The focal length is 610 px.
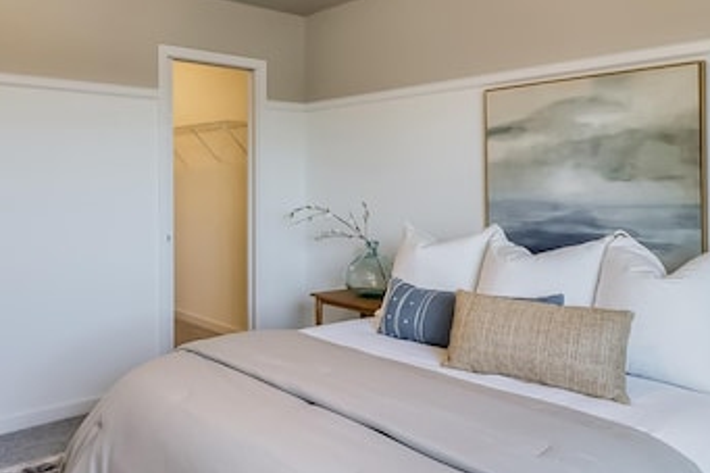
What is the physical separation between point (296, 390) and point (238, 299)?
301 cm

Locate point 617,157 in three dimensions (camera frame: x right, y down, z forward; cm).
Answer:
(109, -35, 287)

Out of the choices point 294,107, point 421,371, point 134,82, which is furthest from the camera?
point 294,107

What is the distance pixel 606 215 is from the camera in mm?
2919

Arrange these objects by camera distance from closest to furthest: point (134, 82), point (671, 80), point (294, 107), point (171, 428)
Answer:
point (171, 428)
point (671, 80)
point (134, 82)
point (294, 107)

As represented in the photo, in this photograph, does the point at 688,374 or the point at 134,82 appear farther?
the point at 134,82

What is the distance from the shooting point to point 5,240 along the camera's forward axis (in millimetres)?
2841

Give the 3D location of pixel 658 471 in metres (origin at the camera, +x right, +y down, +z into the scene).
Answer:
(0.66, 0.52, 1.59)

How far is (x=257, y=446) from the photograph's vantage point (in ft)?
5.02

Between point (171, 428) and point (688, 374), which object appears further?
point (688, 374)

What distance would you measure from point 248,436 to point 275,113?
2.84 m

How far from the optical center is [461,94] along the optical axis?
339cm

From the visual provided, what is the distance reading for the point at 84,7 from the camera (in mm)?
3059

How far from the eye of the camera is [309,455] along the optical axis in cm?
148

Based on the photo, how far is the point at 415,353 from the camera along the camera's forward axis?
2.50 meters

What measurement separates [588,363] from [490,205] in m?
1.32

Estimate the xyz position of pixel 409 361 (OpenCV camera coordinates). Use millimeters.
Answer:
(177, 452, 2369)

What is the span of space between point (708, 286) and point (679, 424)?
0.56 metres

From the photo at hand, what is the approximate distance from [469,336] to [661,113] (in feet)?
4.22

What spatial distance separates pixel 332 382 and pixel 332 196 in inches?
89.3

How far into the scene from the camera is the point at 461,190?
342cm

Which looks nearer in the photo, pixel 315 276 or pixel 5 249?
pixel 5 249

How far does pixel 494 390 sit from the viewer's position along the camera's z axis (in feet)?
6.56
